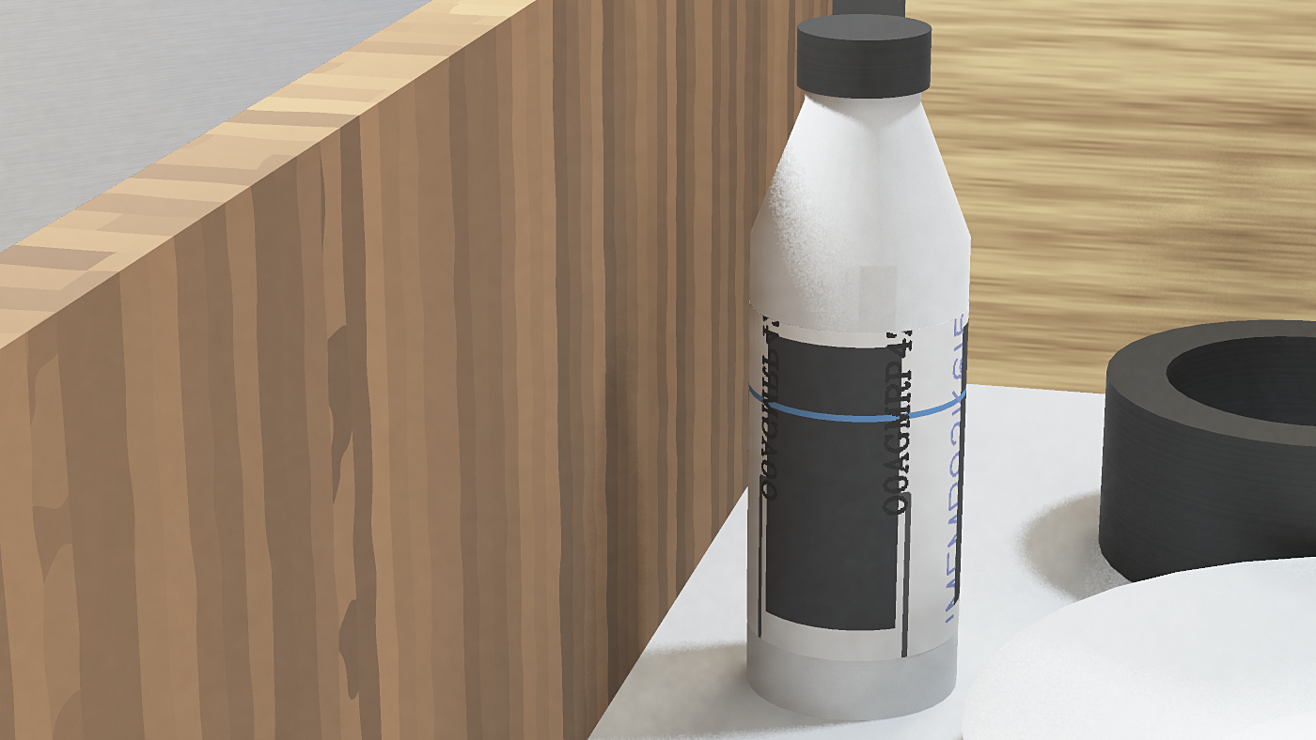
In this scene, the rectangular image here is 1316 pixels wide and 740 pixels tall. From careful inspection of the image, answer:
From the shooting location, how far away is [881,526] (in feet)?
2.155

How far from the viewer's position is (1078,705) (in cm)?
64.5

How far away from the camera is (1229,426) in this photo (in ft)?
2.370

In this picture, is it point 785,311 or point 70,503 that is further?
point 785,311

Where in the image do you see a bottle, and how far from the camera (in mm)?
(857,388), 646 mm

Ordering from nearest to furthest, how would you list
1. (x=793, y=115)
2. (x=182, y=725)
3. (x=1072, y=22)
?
(x=182, y=725) < (x=793, y=115) < (x=1072, y=22)

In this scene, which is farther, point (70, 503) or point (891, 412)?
point (891, 412)

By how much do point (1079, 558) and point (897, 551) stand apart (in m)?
0.122

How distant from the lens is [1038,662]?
653 millimetres

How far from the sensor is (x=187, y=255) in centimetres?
41.5

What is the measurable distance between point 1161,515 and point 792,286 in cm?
14.5

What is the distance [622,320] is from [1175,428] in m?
0.153

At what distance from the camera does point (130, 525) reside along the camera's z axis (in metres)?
0.402

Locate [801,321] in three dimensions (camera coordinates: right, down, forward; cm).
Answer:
(3.2, -1.1, 64.6)

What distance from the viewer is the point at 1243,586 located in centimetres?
69.6

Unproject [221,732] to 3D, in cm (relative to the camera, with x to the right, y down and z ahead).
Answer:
(-6.7, 5.5, 44.1)

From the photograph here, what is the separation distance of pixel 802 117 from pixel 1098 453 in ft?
0.767

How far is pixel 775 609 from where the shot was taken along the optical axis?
2.206ft
